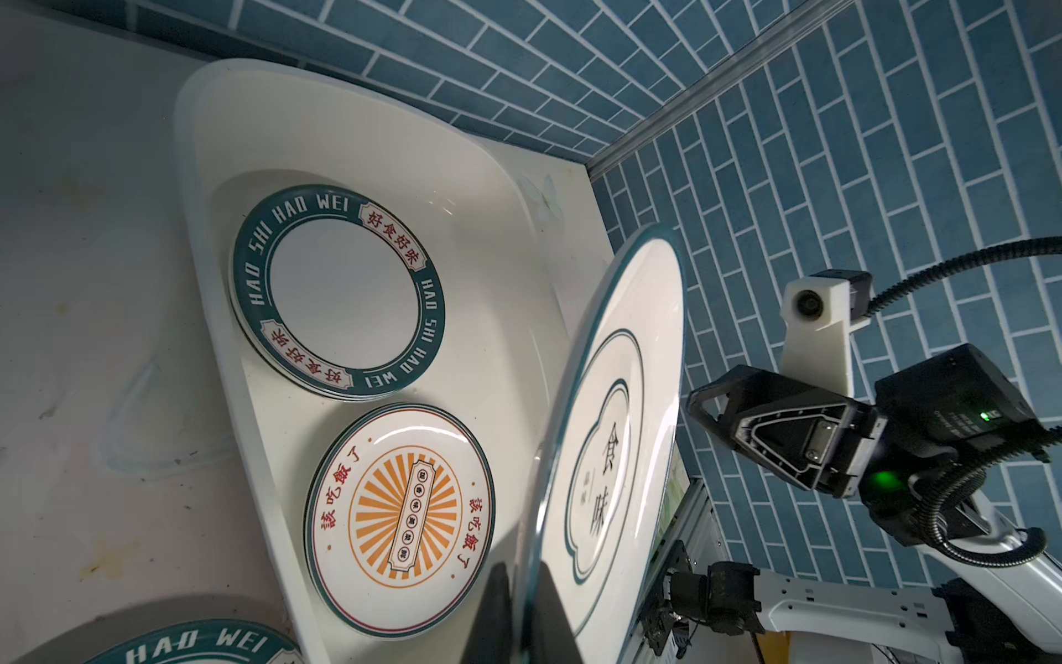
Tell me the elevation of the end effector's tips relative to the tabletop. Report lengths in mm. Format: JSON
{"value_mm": 262}

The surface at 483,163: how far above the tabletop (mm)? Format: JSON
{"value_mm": 85}

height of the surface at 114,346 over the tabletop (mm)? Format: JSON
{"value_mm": 0}

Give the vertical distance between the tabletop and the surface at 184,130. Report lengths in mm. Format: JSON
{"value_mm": 90}

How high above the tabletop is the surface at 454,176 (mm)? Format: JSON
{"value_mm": 56}

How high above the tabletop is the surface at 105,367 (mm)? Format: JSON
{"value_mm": 0}

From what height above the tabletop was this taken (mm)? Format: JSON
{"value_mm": 337}

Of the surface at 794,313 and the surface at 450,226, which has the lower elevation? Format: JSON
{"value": "surface at 450,226"}

